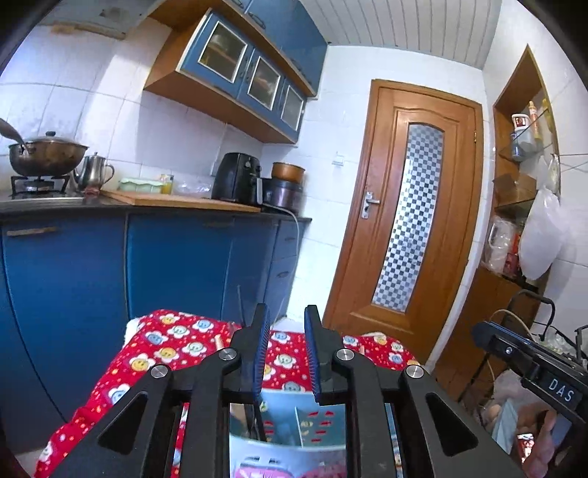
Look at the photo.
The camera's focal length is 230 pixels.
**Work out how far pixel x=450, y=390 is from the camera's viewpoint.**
approximately 32.0 inches

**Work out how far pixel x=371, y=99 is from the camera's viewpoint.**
approximately 50.6 inches

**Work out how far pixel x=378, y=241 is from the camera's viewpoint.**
approximately 55.3 inches

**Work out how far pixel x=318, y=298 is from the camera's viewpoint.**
approximately 63.9 inches

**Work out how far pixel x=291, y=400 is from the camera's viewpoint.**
approximately 7.0 inches

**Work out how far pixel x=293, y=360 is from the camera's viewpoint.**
approximately 14.8 inches

